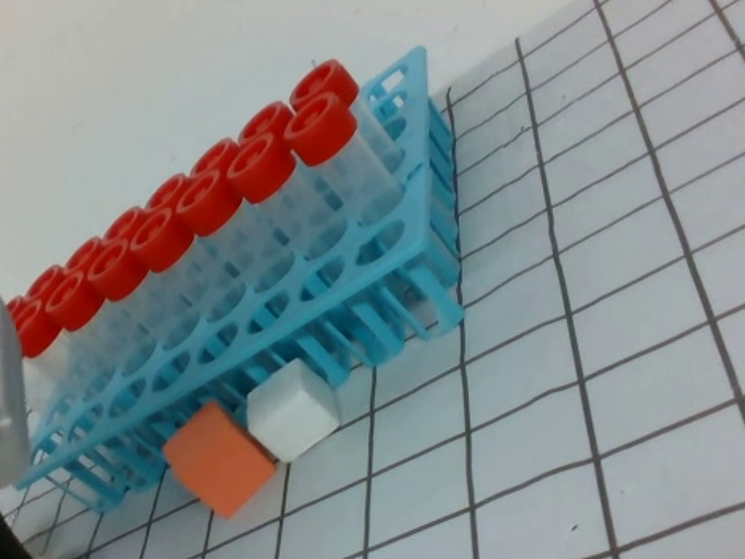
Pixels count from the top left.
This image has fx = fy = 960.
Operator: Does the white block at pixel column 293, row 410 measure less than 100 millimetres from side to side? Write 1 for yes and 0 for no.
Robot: 1
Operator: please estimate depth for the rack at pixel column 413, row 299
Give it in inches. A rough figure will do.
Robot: 17 inches.
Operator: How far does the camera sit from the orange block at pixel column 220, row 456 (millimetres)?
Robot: 432 millimetres from the camera.
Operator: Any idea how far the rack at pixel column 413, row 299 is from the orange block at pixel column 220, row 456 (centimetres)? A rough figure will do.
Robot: 11 centimetres
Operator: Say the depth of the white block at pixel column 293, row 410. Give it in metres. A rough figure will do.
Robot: About 0.43 metres.
